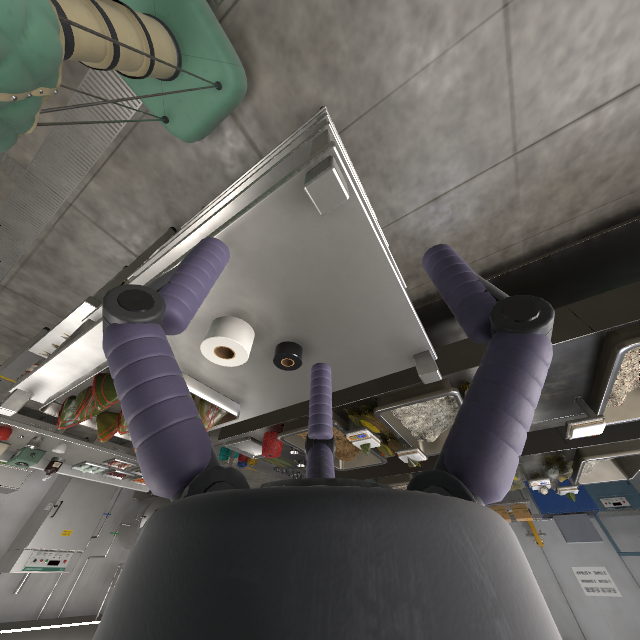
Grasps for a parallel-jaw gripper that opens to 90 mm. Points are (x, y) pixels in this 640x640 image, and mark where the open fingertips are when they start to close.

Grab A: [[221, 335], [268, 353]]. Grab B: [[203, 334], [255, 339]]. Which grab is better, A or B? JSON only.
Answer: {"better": "B", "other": "finger_hits_object"}

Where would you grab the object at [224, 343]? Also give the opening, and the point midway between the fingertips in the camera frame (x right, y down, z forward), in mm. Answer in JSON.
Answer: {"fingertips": [[203, 330], [254, 346]], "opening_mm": 90, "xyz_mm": [-160, 34, 427]}

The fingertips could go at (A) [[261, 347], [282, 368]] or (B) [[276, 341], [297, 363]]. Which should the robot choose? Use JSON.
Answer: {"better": "B", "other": "slips"}

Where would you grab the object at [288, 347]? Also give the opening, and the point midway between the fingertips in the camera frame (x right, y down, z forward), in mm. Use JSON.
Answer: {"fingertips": [[269, 350], [307, 354]], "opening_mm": 75, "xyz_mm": [-61, 64, 472]}

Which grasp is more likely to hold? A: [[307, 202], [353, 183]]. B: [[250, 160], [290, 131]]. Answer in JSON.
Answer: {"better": "A", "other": "misses"}

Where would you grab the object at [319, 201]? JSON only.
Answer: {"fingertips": [[304, 199], [350, 167]]}

